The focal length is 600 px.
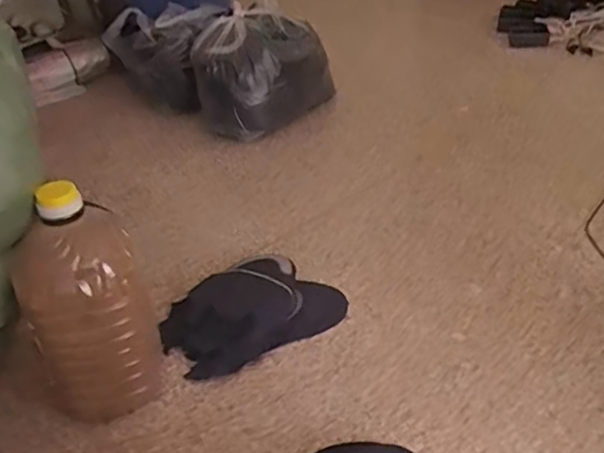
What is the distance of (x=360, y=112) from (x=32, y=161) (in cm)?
96.7

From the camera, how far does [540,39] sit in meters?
1.865

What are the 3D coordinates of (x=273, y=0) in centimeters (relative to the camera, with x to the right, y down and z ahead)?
(-7.0, -54.6, 144.2)

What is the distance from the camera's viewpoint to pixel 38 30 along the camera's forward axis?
1419 millimetres

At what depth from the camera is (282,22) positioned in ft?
4.735

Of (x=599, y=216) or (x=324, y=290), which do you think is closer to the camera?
(x=324, y=290)

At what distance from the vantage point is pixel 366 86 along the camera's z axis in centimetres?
164.8

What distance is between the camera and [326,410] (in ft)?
3.181

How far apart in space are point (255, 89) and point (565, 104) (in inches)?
33.46

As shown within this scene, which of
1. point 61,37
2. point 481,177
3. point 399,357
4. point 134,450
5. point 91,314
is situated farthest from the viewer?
point 61,37

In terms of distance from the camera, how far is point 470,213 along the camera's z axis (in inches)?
51.88

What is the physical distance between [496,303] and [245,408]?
0.498m

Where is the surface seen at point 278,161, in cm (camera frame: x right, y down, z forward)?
(-5.6, -15.2, 140.8)

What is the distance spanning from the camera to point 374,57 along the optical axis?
1726mm

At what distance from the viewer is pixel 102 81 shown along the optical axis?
1.571 metres

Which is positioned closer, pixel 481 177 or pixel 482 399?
pixel 482 399

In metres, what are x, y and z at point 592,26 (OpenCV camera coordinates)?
(0.917, -0.632, 1.889)

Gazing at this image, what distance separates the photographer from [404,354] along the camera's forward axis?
1.040 m

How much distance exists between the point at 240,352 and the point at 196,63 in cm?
71.9

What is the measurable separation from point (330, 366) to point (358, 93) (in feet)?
2.807

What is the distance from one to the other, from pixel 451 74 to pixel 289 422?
3.956 feet

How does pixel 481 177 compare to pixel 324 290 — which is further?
pixel 481 177

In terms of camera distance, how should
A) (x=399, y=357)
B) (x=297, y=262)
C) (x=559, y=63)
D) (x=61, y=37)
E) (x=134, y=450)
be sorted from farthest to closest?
1. (x=559, y=63)
2. (x=61, y=37)
3. (x=297, y=262)
4. (x=399, y=357)
5. (x=134, y=450)
